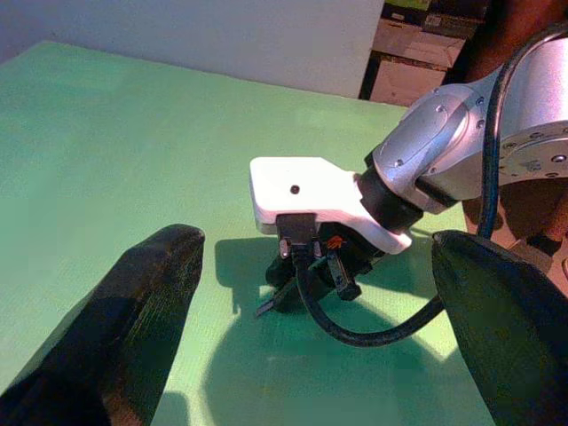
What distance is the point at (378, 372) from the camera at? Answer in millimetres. 257 millimetres
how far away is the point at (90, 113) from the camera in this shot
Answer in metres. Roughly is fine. 0.41 metres
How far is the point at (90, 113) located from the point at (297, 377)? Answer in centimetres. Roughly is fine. 37 centimetres
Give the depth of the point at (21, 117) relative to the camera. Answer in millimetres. 392 millimetres
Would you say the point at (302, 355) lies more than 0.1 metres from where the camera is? yes
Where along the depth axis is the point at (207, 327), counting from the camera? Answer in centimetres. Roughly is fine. 26 centimetres
